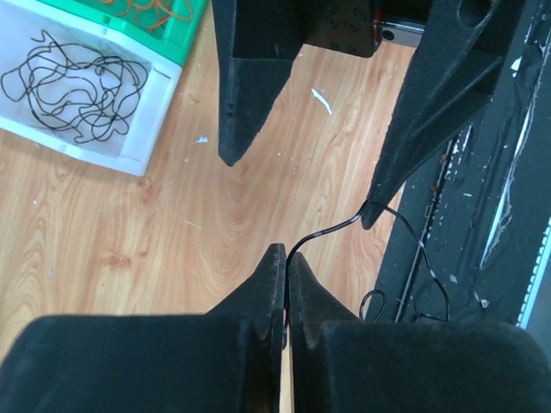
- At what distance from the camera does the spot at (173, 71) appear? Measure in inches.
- 14.9 in.
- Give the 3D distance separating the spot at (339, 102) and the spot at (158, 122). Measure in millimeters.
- 191 mm.
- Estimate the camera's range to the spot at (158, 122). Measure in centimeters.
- 38.5 cm.
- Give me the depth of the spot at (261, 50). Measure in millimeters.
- 163 mm.
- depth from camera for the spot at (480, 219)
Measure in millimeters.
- 388 mm.
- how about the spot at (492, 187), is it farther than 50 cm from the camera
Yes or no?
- No.
